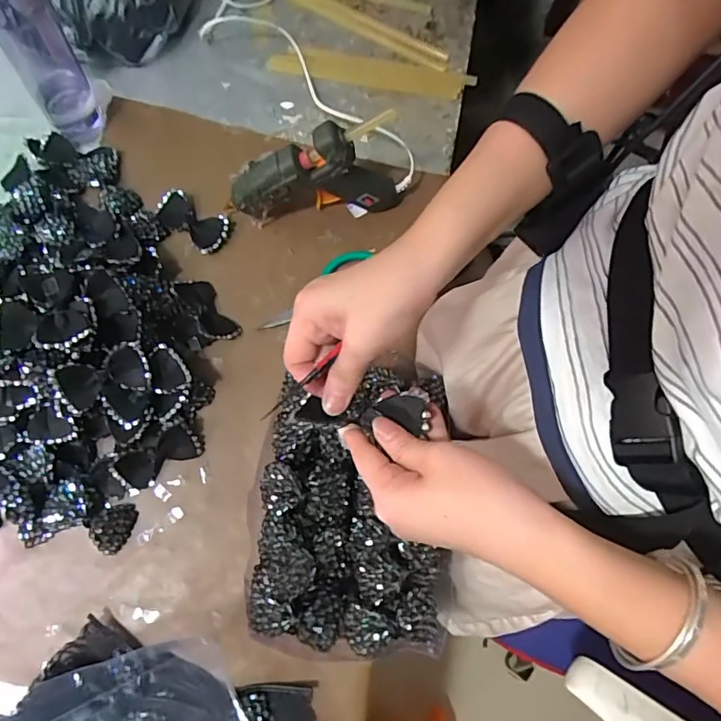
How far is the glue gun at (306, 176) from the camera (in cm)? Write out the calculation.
Edges: (230, 197), (396, 185)
Real size: about 19.8 cm
Size in the image = sqrt((396 - 230)^2 + (197 - 185)^2) = 166 px
Focal length: about 520 px
Depth = focal length * real size / size in the image = 520 * 19.8 / 166 = 62.0 cm
